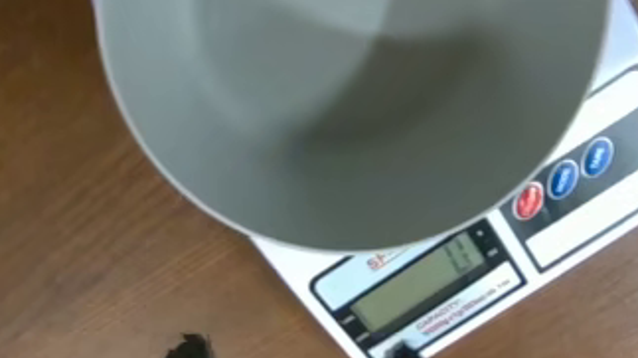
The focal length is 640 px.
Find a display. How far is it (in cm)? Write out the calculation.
Location: (455, 258)
Edges: (360, 319), (475, 246)
Size in the image = sqrt((475 - 360)^2 + (319 - 246)^2) = 136 px
Physical size: about 5.2 cm
Distance = focal length * physical size / size in the image = 640 * 5.2 / 136 = 24.5 cm
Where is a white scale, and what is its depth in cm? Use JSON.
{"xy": [411, 295], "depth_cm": 24.5}
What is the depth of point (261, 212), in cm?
17.0
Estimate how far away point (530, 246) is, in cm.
24.4
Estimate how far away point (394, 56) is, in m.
0.20
